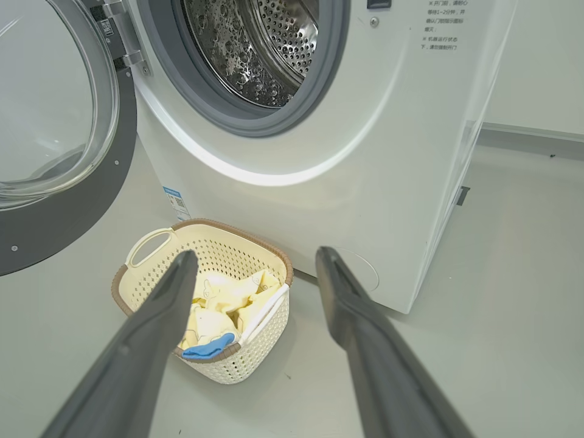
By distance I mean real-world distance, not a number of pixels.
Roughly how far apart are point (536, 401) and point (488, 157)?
66.5 cm

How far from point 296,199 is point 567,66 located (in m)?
0.742

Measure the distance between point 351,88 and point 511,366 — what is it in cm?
46.9

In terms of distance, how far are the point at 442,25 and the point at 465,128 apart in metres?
0.105

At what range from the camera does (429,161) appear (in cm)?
33.7

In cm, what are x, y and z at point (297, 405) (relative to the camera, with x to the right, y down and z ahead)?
(0.7, 27.9, 45.4)

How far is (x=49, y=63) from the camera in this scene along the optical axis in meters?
0.395

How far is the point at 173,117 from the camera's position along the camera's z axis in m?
0.546

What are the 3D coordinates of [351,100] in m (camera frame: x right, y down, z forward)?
(0.067, -0.136, 0.354)

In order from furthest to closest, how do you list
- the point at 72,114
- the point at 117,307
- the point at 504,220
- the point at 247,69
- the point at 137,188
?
the point at 137,188 > the point at 504,220 > the point at 117,307 > the point at 247,69 > the point at 72,114

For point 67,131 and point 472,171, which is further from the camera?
point 472,171

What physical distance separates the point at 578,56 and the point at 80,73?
3.328 ft

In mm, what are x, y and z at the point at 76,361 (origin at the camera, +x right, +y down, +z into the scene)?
(-411, 275, 530)

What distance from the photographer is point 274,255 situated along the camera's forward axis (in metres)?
0.518

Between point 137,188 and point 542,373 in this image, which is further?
point 137,188

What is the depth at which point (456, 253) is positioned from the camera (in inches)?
25.63

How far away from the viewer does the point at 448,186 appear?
0.360 metres

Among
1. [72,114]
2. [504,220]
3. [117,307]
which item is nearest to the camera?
[72,114]

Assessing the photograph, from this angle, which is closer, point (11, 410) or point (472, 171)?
point (11, 410)

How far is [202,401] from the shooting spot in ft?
1.531

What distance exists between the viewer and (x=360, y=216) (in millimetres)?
436

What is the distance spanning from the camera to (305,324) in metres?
0.553

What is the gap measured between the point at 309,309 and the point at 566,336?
15.88 inches
